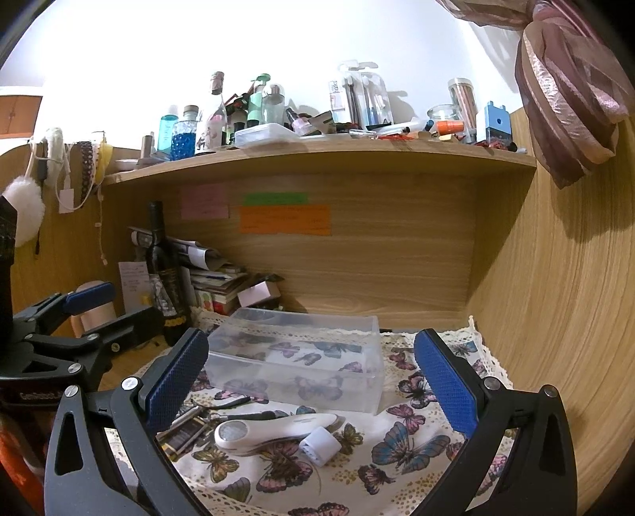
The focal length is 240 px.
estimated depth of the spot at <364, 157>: 30.0 centimeters
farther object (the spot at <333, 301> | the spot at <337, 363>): the spot at <333, 301>
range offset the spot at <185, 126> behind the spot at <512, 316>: 5.6 centimeters
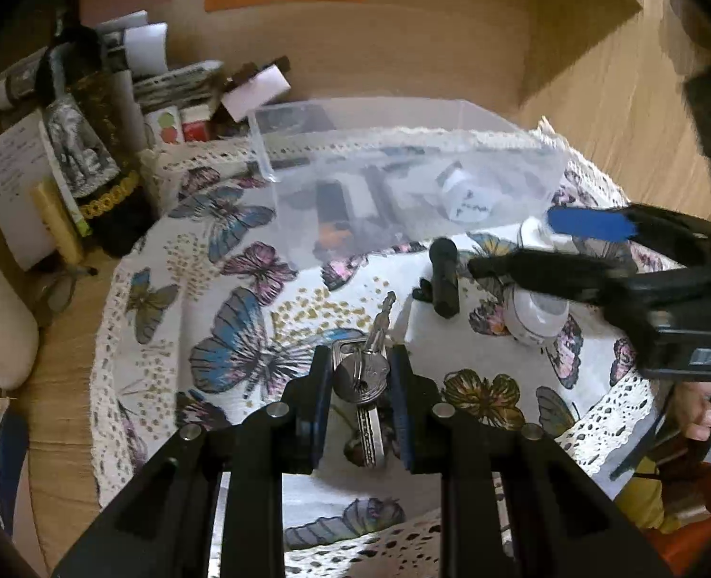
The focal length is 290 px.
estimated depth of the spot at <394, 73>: 33.6 centimeters
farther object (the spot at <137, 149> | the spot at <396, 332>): the spot at <137, 149>
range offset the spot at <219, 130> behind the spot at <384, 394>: 14.0 centimeters
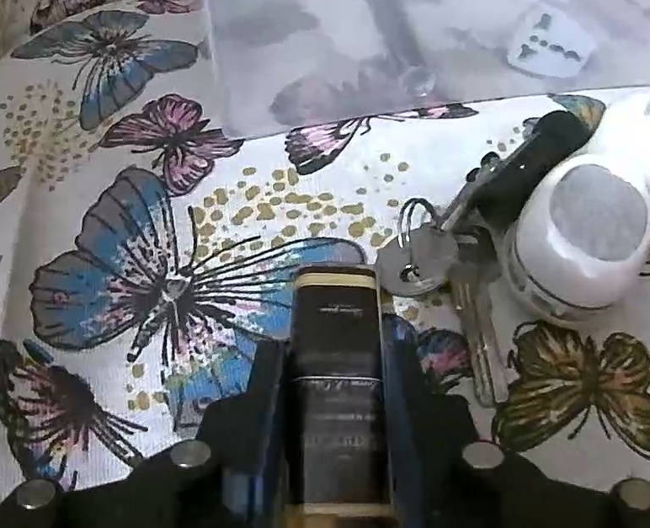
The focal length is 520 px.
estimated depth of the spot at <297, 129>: 18.7 centimeters
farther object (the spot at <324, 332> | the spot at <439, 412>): the spot at <324, 332>
